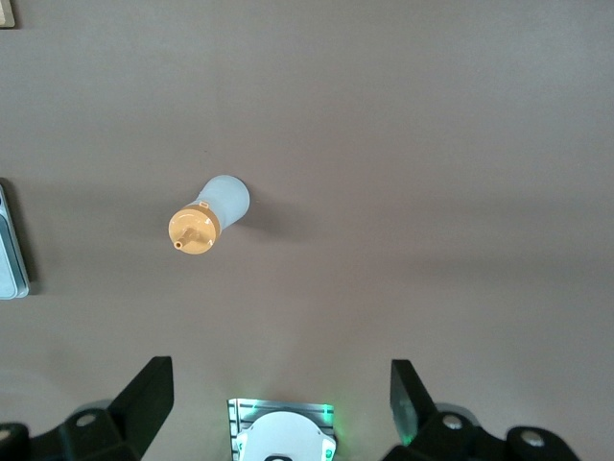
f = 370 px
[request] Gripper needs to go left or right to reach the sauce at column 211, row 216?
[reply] left
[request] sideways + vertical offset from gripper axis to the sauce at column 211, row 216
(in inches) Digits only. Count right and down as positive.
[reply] [-3.7, -1.9]
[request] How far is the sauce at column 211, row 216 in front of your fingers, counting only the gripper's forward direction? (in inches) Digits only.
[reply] 9.9
